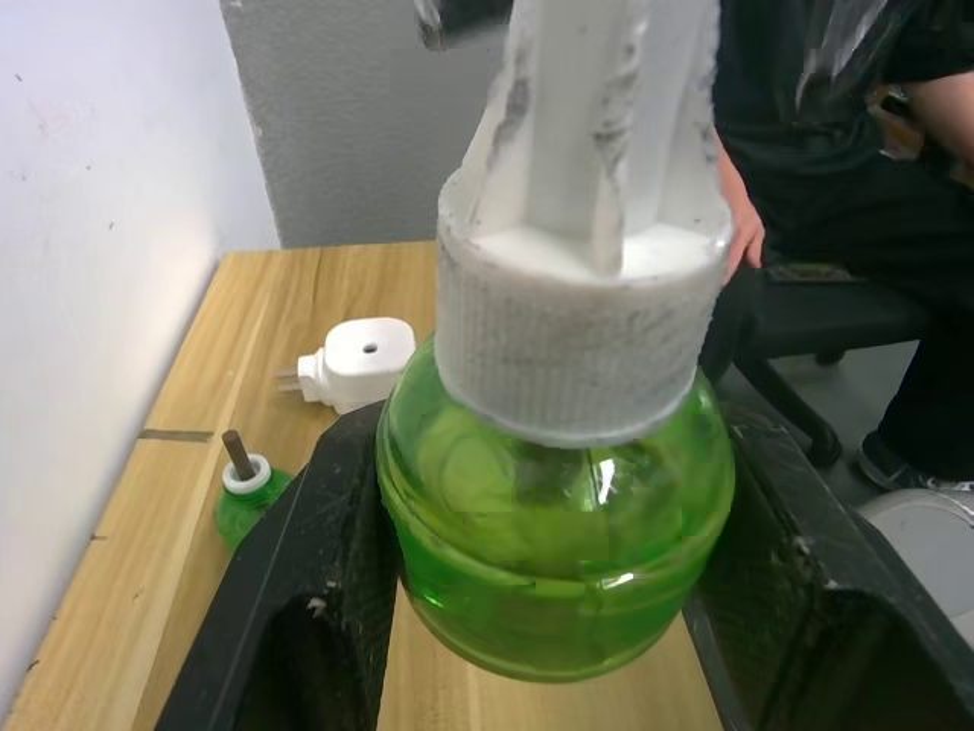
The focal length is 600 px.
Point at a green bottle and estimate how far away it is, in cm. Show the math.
Location: (556, 562)
Edges: (383, 499), (714, 540)
Size in the image = √((714 − 383)² + (540 − 499)²) = 334 px
Actual size ≈ 3.7 cm
Depth = focal length × actual size ÷ size in the image = 600 × 3.7 ÷ 334 = 6.6 cm
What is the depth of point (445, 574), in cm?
6.5
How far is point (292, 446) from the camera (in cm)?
34.2
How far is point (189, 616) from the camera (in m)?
0.270
